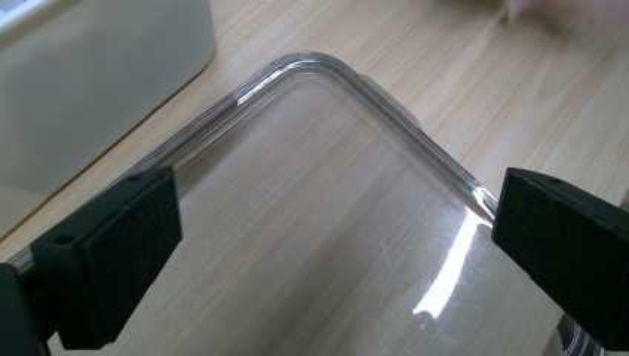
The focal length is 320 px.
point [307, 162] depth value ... 0.159 meters
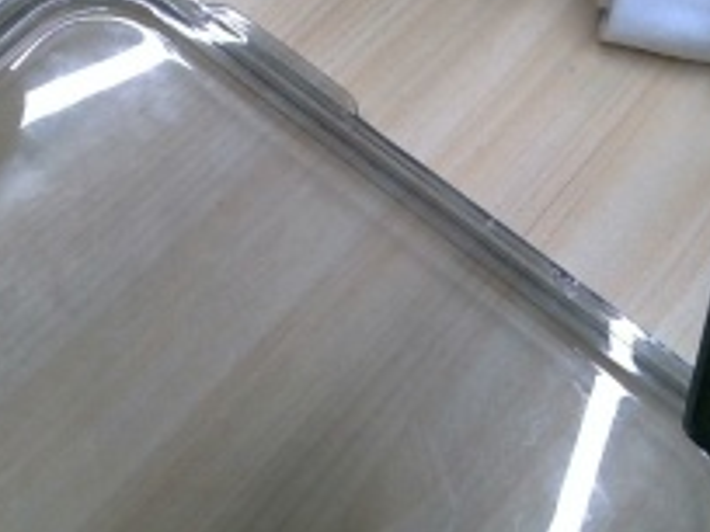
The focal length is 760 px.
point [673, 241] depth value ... 0.185 meters
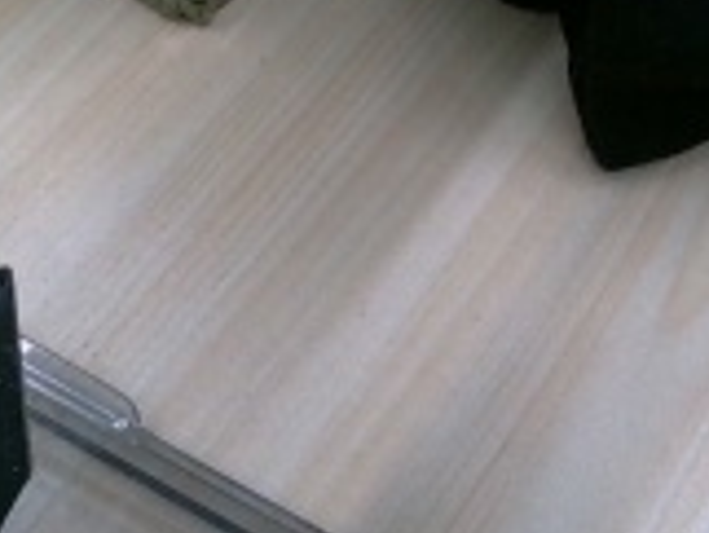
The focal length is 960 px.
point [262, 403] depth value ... 0.172 meters
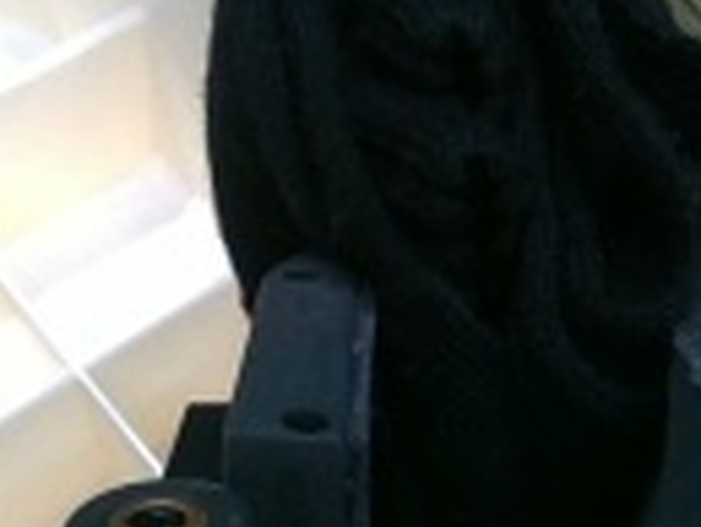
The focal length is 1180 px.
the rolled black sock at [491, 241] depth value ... 0.096 meters
